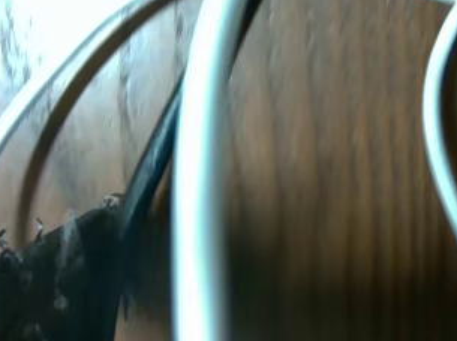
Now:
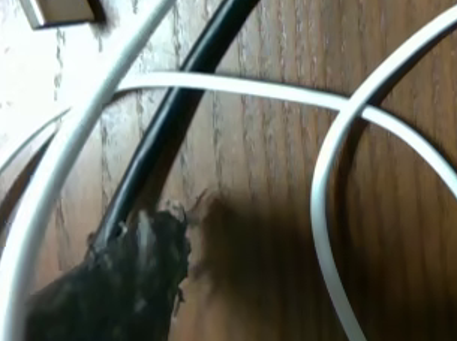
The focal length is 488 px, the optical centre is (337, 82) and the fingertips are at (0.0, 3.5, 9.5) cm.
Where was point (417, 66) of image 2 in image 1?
out of view
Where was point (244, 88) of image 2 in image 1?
out of view
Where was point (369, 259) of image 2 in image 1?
out of view
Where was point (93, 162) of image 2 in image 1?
[166, 57]
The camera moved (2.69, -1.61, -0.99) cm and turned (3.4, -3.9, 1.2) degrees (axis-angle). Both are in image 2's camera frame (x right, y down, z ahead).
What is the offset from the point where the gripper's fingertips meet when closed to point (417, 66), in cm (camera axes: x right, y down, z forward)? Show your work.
Same point in image 1: out of view, so can't triangulate
Estimated depth ≈ 10.1 cm
Right of the camera = (x - centre x) * depth / focal length = (417 - 337) * 10.1 / 488 = 1.7 cm
Down from the camera = (y - centre y) * depth / focal length = (66 - 82) * 10.1 / 488 = -0.3 cm
Offset = (right, down, depth) - fingertips = (1.7, -0.3, 10.1) - (0.0, 3.5, 9.5) = (1.7, -3.8, 0.6) cm
Is that point where the fingertips would close? no
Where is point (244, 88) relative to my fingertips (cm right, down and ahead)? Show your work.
Same point in image 1: out of view, so can't triangulate
Estimated depth ≈ 10.2 cm
Right of the camera = (x - centre x) * depth / focal length = (244 - 337) * 10.2 / 488 = -1.9 cm
Down from the camera = (y - centre y) * depth / focal length = (88 - 82) * 10.2 / 488 = 0.1 cm
Offset = (right, down, depth) - fingertips = (-1.9, 0.1, 10.2) - (0.0, 3.5, 9.5) = (-1.9, -3.4, 0.7) cm
Is that point where the fingertips would close? no
